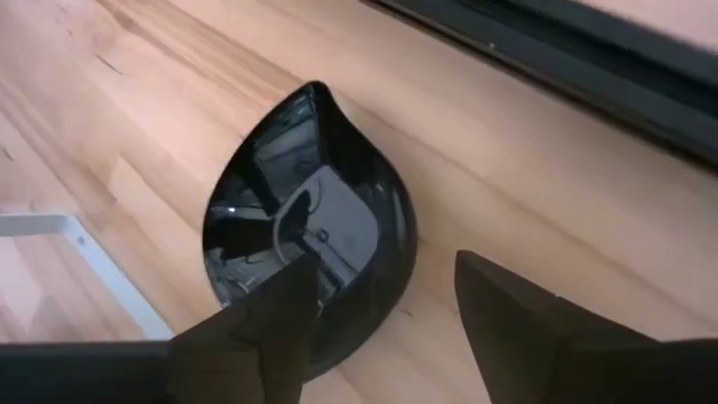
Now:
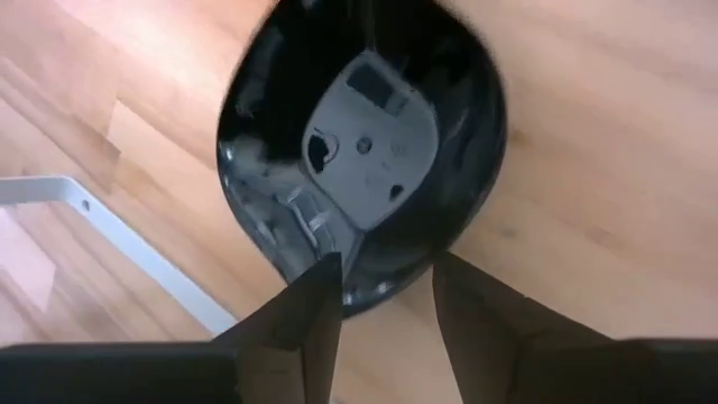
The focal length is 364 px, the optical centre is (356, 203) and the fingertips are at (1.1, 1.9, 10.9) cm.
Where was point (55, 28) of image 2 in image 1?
[77, 89]
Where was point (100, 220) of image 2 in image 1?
[91, 255]
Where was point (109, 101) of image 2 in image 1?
[113, 156]
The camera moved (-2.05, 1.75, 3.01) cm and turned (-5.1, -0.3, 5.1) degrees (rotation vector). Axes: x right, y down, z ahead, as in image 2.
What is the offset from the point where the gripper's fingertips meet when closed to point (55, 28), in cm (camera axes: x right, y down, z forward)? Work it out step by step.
In image 1: (77, 89)
Lens distortion: small
Corrected for the turn = (77, 89) rotated by (5.1, 0.3, -5.1) degrees = (61, 79)
Parallax in y = 79 - 28 = 51 px
Pixels from centre = 79 - 203 = -124 px
Depth = (focal length * move down - pixels from centre * move ahead) / parallax = (364 * 1.75 - (-124) * 3.01) / 51 = (637 - (-373.24)) / 51 = 1010.24 / 51 = 19.8 cm
Right of the camera ~ -16.6 cm
Down from the camera ~ -9.6 cm
Offset = (right, down, depth) - fingertips = (-16.6, -9.6, 19.8) - (1.1, 1.9, 10.9) = (-17.7, -11.5, 8.9) cm
Is that point where the fingertips would close? no
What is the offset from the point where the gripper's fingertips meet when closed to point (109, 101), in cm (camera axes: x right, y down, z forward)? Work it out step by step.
In image 1: (113, 156)
Lens distortion: small
Corrected for the turn = (113, 156) rotated by (5.1, 0.3, -5.1) degrees = (108, 145)
Parallax in y = 145 - 101 = 44 px
Pixels from centre = 145 - 203 = -58 px
Depth = (focal length * move down - pixels from centre * move ahead) / parallax = (364 * 1.75 - (-58) * 3.01) / 44 = (637 - (-174.58)) / 44 = 811.58 / 44 = 18.4 cm
Right of the camera ~ -12.6 cm
Down from the camera ~ -5.3 cm
Offset = (right, down, depth) - fingertips = (-12.6, -5.3, 18.4) - (1.1, 1.9, 10.9) = (-13.7, -7.2, 7.5) cm
Is that point where the fingertips would close? no
